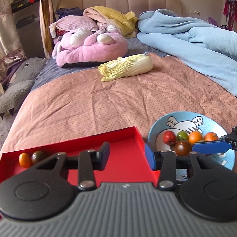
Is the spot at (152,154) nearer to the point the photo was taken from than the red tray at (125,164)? Yes.
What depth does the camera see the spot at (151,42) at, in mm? Around 756 millimetres.
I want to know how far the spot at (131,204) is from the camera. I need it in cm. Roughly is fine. The spot at (131,204) sits about 5 centimetres away.
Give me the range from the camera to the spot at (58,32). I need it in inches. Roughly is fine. Its depth is about 37 inches.
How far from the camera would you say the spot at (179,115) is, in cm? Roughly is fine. The camera is 31 centimetres from the spot at (179,115).
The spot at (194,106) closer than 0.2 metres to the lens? No.
